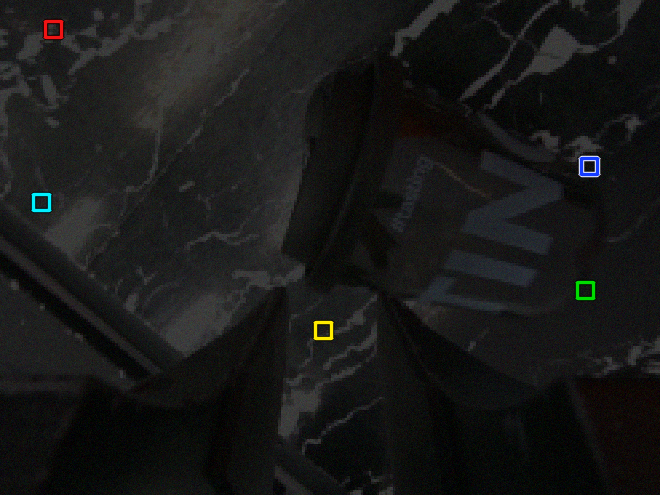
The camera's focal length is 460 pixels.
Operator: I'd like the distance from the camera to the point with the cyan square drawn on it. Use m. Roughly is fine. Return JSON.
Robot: {"estimate_m": 0.26}
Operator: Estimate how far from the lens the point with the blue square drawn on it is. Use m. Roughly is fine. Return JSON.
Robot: {"estimate_m": 0.20}
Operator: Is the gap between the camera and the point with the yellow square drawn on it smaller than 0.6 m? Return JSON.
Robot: {"estimate": true}
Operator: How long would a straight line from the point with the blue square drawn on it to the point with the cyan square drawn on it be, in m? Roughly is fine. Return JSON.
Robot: {"estimate_m": 0.28}
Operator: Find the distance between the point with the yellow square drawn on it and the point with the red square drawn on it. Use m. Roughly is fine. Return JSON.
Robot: {"estimate_m": 0.20}
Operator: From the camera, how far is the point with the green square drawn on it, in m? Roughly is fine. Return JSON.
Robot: {"estimate_m": 0.22}
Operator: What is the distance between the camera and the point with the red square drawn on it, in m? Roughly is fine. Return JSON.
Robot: {"estimate_m": 0.22}
